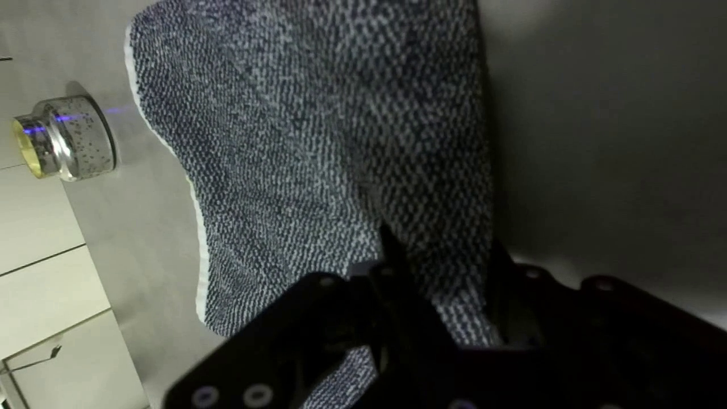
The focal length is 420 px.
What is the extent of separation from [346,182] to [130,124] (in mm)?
281

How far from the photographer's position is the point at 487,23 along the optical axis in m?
0.147

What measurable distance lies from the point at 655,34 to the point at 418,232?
91 millimetres

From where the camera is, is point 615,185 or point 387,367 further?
point 615,185

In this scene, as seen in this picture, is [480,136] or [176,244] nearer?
[480,136]

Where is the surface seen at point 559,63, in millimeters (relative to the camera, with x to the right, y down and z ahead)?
(64, -47, 136)

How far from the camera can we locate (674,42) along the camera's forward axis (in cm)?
11.6

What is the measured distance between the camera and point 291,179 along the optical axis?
208 millimetres

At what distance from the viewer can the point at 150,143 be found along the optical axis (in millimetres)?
358

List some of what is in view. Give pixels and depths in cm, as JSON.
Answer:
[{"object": "silvery candle jar", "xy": [85, 136], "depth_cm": 39.4}, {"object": "towel", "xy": [272, 147], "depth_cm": 20.9}]

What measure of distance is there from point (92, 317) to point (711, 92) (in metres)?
2.274

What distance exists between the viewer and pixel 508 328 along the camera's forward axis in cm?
13.1

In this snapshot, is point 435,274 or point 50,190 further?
point 50,190

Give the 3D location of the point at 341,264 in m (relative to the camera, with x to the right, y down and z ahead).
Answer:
(-0.011, 0.028, 0.199)

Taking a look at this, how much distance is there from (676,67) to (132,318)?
67.1 cm

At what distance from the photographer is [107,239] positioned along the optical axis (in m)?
0.538

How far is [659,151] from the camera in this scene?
0.417 feet

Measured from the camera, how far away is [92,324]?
1933 mm
